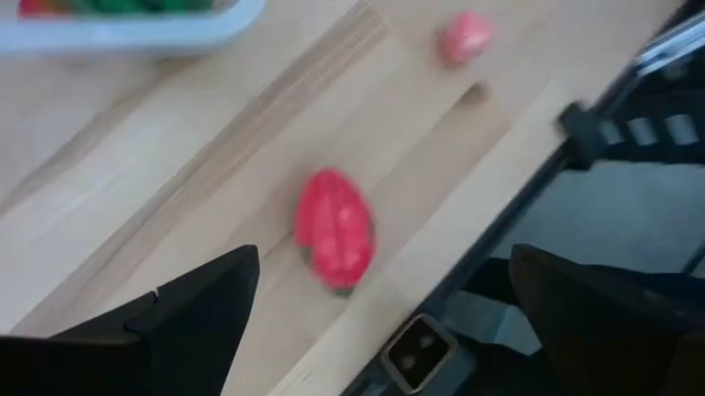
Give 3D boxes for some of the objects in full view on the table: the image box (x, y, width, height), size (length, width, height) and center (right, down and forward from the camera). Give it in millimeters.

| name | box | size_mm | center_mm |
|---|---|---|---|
| red toy strawberry | [294, 168, 82, 126] | [66, 40, 45] | [-14, 17, 210] |
| small pink toy | [441, 11, 53, 54] | [29, 24, 26] | [74, -104, 233] |

